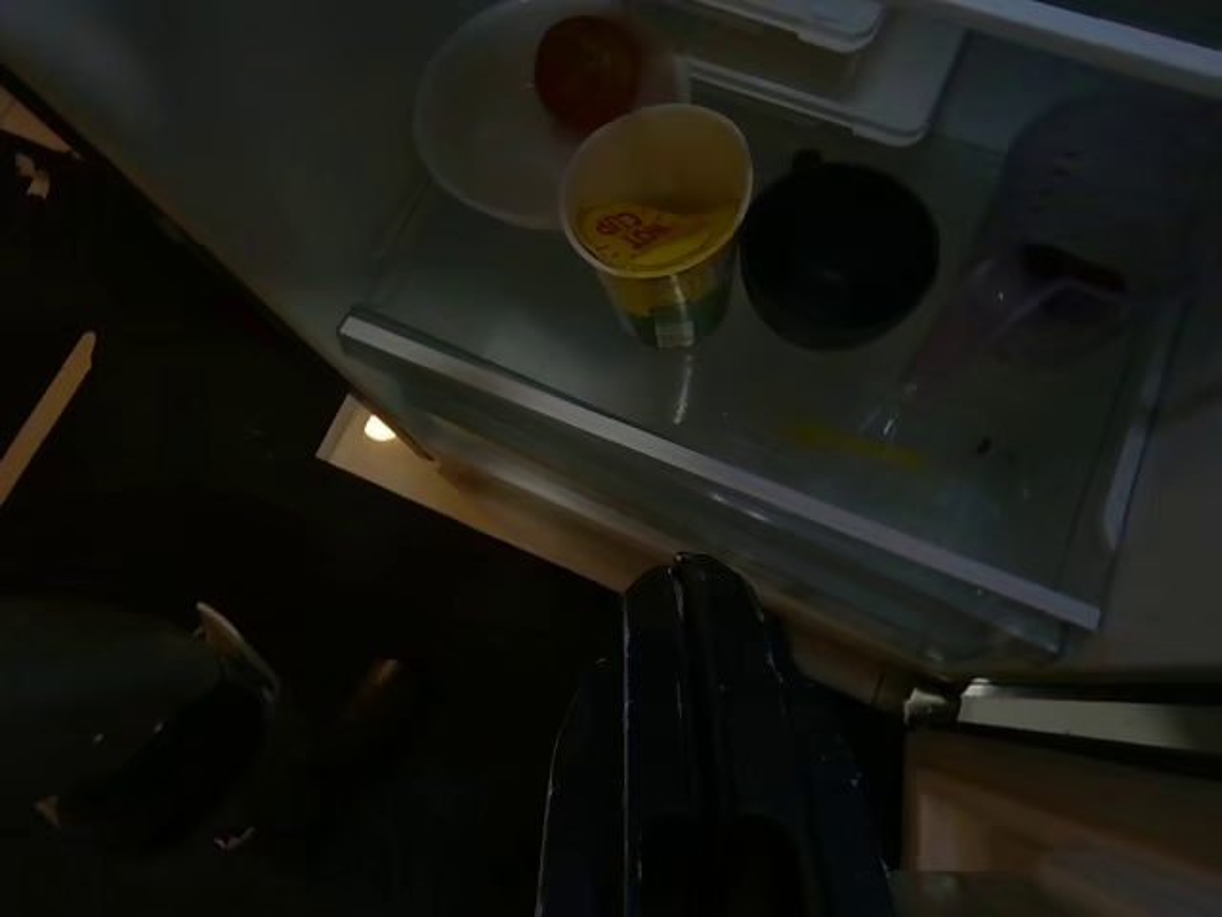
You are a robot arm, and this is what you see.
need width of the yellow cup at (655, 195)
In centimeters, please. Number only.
8
